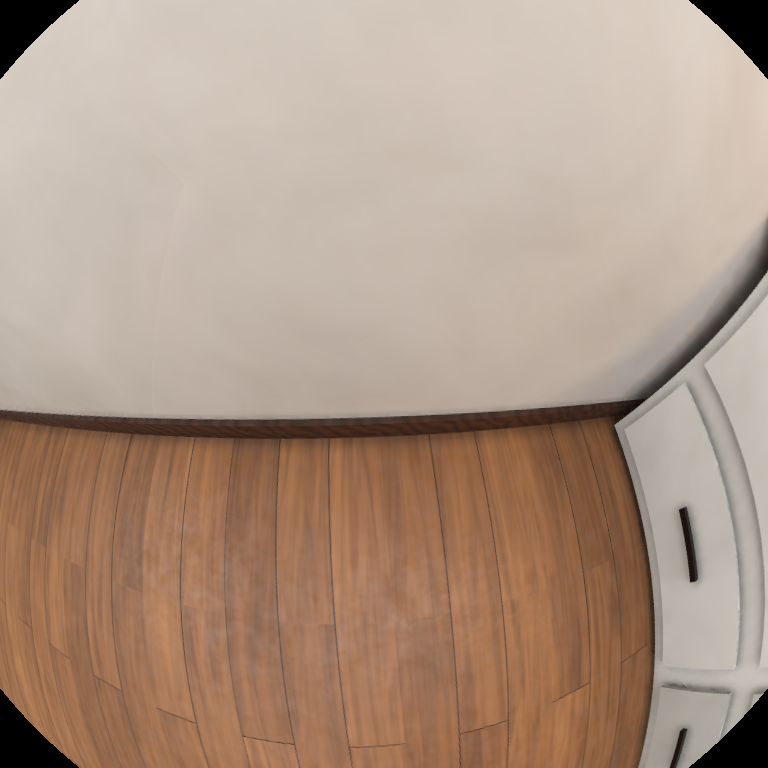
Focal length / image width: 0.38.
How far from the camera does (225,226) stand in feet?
0.88

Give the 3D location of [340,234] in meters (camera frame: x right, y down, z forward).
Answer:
(-0.049, -0.169, 0.303)

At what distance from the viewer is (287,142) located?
20.3cm

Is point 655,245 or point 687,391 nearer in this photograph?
point 655,245

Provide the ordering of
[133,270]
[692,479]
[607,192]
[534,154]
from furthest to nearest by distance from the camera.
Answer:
1. [692,479]
2. [133,270]
3. [607,192]
4. [534,154]

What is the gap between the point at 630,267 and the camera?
333mm

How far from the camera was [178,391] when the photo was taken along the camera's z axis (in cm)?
53.9

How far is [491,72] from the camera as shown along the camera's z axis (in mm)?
146

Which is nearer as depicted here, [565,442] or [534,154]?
[534,154]

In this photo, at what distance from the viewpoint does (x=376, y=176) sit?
0.25 meters

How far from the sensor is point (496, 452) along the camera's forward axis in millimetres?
746

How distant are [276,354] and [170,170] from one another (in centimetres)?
33.1

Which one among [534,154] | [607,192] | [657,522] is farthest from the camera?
[657,522]

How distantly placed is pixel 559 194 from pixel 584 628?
960 mm

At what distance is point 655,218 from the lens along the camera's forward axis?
0.820 ft

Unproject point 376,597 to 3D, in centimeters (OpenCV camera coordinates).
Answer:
(-1.7, 47.2, 53.5)

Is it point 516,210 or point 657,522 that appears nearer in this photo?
point 516,210

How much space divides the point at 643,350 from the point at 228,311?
88.4 cm

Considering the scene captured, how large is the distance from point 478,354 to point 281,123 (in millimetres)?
462

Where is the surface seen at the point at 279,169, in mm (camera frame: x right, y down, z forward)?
(-104, -213, 226)

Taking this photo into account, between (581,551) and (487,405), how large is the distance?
1.664 feet

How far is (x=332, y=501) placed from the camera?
0.65m

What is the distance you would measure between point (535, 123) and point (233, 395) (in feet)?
2.20
